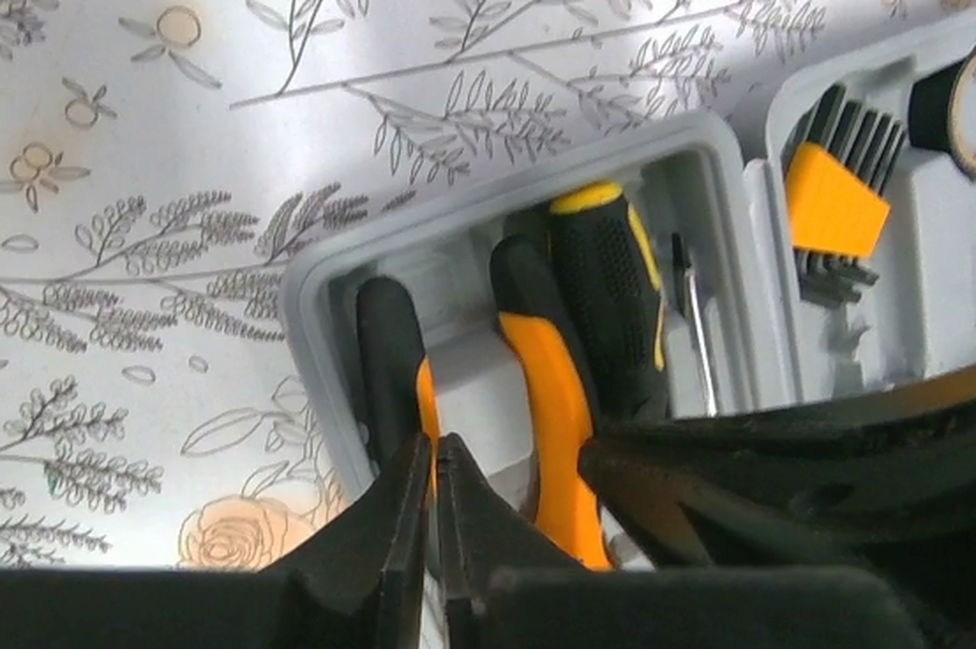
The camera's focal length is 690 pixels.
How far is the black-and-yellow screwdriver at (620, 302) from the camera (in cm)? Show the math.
Actual size: about 2.2 cm
Edge pixels: (573, 318), (660, 290)
Apparent size = sqrt((660 - 573)^2 + (318 - 290)^2) = 91 px
Depth = focal length * actual size / apparent size = 690 * 2.2 / 91 = 16.7 cm
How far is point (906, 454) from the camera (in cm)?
9.7
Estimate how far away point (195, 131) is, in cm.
15.0
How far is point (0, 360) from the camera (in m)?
0.148
